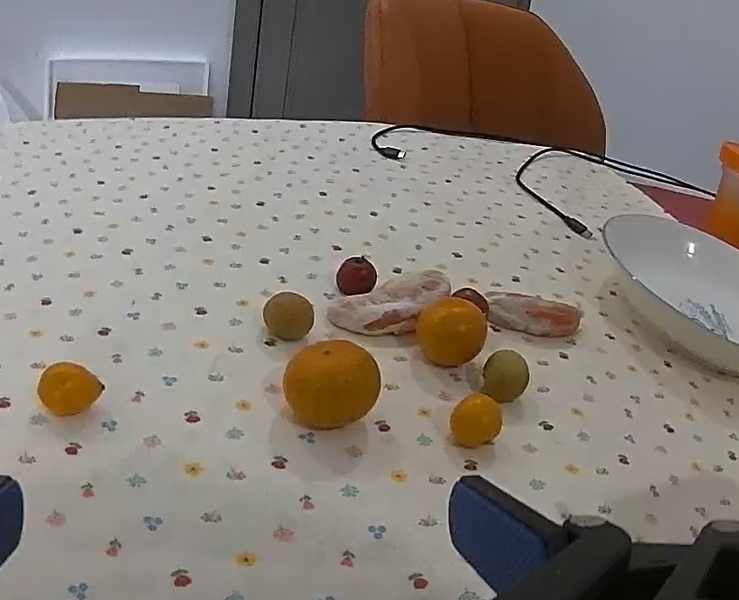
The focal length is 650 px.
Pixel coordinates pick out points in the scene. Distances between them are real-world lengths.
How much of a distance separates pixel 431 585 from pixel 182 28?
1730mm

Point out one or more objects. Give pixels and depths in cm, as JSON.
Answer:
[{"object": "counter", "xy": [160, 235], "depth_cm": 42.0}]

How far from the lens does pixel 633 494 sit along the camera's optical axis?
293 mm

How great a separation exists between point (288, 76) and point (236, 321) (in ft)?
5.155

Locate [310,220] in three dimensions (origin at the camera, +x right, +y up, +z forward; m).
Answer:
(-0.043, 0.059, 0.477)

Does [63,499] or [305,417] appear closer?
[63,499]

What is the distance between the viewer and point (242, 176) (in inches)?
20.78

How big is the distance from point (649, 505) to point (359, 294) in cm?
20.9

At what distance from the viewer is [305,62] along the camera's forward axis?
1.767 m

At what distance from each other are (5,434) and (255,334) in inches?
5.65

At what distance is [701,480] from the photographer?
1.024 feet

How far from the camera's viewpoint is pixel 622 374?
0.385 metres

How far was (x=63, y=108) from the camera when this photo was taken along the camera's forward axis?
159.0 cm

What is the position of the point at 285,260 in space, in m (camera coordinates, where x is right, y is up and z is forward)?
(-0.055, 0.026, 0.419)

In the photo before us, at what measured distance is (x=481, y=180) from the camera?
624 millimetres

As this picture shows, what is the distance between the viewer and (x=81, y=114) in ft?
5.287

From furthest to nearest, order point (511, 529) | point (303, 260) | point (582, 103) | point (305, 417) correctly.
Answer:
point (582, 103)
point (303, 260)
point (305, 417)
point (511, 529)

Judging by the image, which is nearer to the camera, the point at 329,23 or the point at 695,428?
the point at 695,428
